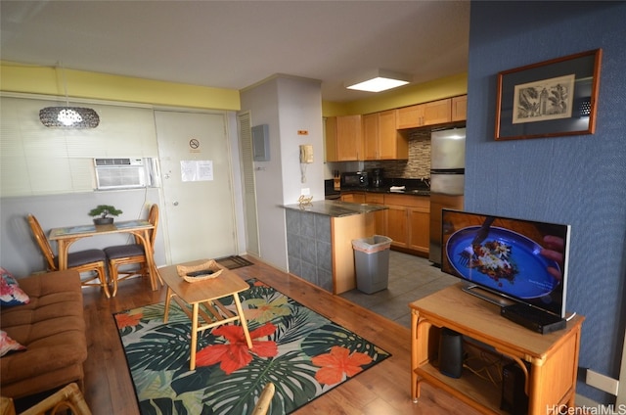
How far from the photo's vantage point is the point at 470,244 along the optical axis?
182 centimetres

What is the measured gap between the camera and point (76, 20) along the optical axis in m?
2.24

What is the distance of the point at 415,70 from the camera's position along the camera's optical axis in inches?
147

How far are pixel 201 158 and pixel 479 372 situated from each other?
407 cm

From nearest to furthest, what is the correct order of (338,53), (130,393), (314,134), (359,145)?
(130,393) → (338,53) → (314,134) → (359,145)

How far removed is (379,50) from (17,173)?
13.0ft

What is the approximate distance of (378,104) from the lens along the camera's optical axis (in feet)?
16.6

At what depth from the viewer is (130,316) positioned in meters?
2.99

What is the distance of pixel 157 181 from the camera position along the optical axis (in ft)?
13.5

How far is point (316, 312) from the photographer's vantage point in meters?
2.92

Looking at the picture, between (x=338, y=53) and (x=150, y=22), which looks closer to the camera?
(x=150, y=22)

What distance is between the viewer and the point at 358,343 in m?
2.40

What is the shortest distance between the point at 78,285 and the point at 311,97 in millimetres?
3166

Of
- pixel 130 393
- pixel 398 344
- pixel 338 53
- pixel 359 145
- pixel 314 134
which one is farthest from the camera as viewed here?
pixel 359 145

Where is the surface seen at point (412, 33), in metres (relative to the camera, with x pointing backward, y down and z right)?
(-2.65, -1.49, 0.85)

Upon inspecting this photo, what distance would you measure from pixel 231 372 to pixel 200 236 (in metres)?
2.78

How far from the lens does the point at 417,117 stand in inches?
176

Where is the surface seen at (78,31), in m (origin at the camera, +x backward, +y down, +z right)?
(-2.44, -1.38, -1.84)

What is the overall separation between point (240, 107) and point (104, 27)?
2176mm

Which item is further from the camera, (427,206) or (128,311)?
(427,206)

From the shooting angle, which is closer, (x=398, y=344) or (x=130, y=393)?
(x=130, y=393)

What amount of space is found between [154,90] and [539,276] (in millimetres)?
4239

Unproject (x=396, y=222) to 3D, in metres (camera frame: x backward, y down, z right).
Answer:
(-4.68, 0.23, 1.26)
